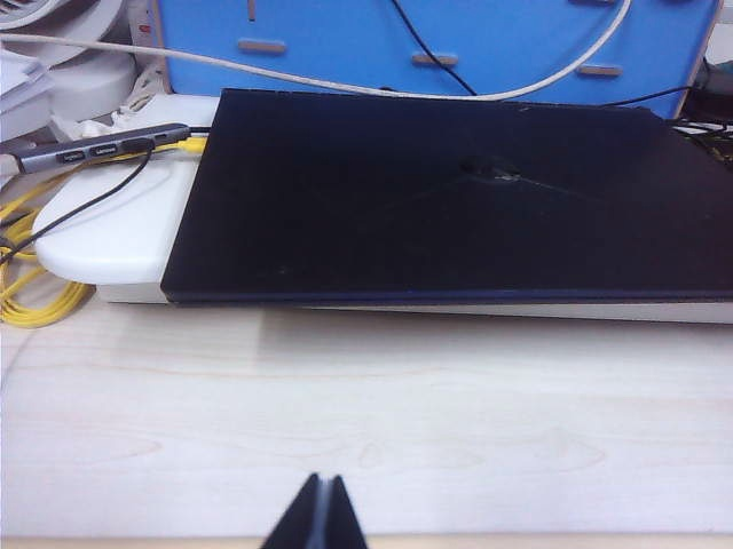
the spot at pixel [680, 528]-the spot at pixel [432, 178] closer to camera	The spot at pixel [680, 528].
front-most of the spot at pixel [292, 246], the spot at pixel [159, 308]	The spot at pixel [292, 246].
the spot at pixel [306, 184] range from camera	29.6 centimetres.
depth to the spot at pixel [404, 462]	22.7 centimetres.
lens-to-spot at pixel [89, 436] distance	22.7 centimetres.
